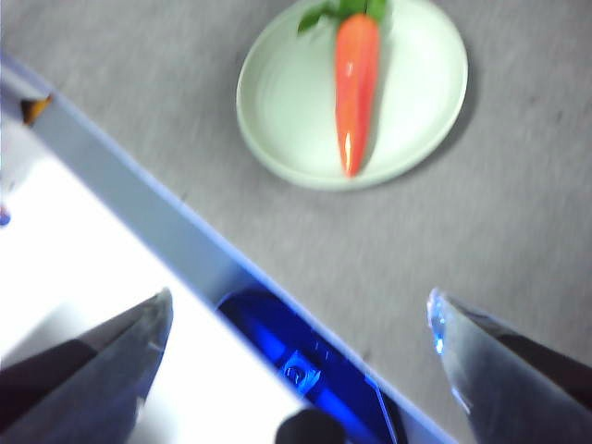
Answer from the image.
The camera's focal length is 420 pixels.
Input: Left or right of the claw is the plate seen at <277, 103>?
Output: Left
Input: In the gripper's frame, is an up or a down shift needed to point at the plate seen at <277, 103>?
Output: Up
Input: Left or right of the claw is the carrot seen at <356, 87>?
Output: Right
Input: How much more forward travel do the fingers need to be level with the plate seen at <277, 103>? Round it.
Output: Approximately 30 cm
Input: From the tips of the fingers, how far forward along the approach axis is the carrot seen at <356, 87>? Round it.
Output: Approximately 25 cm
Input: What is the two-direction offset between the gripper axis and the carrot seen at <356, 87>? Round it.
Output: Right 4 cm, up 5 cm
